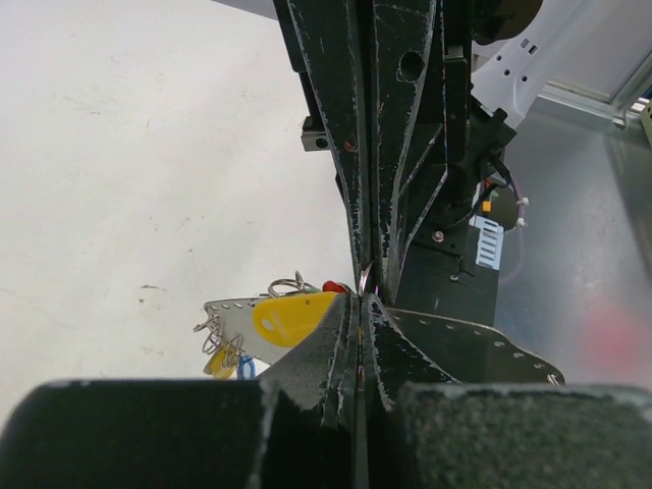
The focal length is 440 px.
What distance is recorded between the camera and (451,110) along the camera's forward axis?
179 millimetres

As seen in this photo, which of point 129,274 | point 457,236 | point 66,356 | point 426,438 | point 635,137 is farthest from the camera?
point 635,137

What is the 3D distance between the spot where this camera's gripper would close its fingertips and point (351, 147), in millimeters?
54

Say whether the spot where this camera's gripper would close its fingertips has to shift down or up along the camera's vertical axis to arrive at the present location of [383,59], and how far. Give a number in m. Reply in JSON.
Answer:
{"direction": "up", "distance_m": 0.080}

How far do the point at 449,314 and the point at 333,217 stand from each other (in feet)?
0.577

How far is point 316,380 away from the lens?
0.251 feet

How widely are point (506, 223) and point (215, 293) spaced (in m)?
0.367

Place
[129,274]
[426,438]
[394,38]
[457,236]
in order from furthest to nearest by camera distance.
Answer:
[457,236] → [129,274] → [394,38] → [426,438]

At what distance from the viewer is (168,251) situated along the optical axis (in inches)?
19.37

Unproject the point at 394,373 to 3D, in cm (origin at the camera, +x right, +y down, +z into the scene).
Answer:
(1.3, 2.4, 8.0)

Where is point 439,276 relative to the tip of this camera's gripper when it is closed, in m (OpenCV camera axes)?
(0.120, 0.017, 0.354)

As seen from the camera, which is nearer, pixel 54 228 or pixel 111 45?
pixel 54 228

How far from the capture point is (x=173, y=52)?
2.136ft

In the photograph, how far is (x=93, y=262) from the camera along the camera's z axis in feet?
1.569

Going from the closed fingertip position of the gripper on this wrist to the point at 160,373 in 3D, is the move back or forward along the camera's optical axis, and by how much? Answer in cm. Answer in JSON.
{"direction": "forward", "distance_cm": 27.8}

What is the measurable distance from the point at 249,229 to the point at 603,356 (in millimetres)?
428

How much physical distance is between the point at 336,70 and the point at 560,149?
60.3cm

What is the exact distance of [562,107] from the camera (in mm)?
681

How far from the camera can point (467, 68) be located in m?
0.172

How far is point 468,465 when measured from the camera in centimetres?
2.9

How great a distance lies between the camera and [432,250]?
518 millimetres

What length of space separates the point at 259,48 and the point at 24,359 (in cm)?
50.2

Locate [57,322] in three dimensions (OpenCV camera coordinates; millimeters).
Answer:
(-257, 75, 445)

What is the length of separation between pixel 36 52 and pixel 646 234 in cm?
86.3

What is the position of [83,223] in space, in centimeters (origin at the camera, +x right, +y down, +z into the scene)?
(-26.2, -2.2, 50.0)

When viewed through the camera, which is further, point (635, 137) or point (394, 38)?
point (635, 137)

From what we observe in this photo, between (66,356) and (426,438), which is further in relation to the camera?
(66,356)
